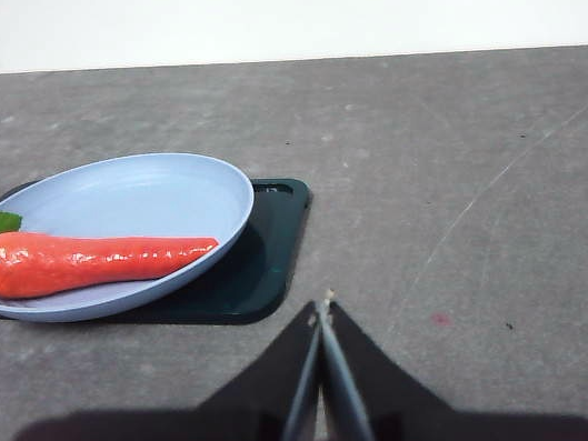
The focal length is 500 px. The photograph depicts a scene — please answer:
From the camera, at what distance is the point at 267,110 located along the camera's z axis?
0.592 meters

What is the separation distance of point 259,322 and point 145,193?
177 millimetres

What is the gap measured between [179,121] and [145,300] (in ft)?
1.114

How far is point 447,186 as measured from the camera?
0.406 meters

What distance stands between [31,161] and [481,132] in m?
0.458

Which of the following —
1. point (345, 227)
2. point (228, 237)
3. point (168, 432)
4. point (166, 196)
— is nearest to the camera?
point (168, 432)

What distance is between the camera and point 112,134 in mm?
576

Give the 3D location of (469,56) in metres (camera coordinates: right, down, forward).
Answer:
(0.245, -0.230, 0.688)

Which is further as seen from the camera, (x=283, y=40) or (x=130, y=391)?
(x=283, y=40)

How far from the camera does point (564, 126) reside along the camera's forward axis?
473 millimetres

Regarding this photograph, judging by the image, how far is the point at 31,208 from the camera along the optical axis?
402mm

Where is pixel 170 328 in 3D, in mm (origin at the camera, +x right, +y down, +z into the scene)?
(-74, 65, 306)

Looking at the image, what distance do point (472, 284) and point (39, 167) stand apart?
0.437 meters

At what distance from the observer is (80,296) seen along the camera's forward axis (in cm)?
32.2

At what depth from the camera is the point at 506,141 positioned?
45.9cm

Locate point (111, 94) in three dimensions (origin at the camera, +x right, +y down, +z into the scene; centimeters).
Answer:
(-24.7, -17.1, 69.8)

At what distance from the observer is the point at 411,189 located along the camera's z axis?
40.8cm

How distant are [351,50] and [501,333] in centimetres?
55.1

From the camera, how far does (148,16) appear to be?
0.744 meters

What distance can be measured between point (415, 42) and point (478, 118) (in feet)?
0.804

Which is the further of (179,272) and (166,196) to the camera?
(166,196)

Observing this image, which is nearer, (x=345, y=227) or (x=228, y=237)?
(x=228, y=237)

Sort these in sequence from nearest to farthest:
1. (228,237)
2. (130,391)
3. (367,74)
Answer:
(130,391) < (228,237) < (367,74)
